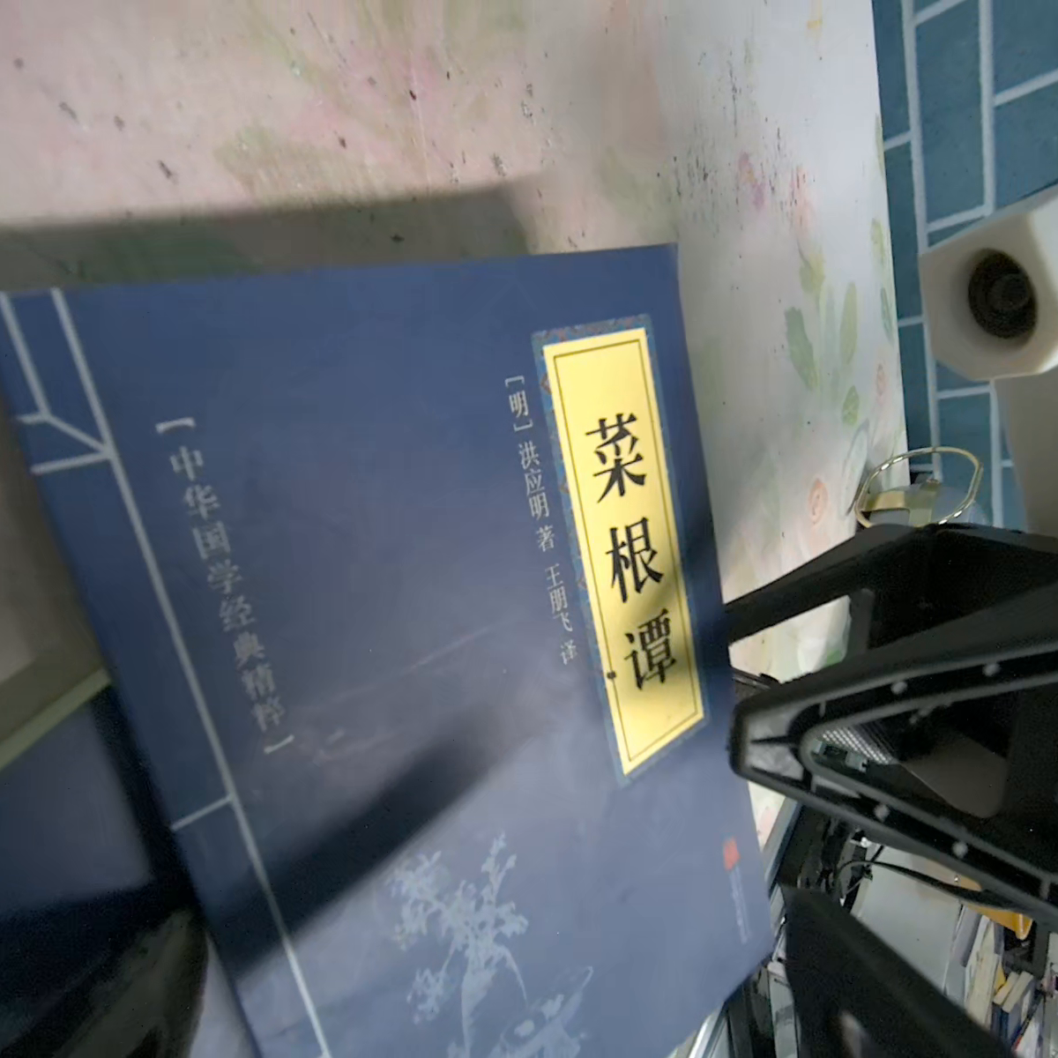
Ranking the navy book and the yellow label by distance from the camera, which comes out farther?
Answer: The yellow label.
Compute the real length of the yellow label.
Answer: Around 8.8 cm.
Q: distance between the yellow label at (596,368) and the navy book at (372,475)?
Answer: Around 5.6 cm.
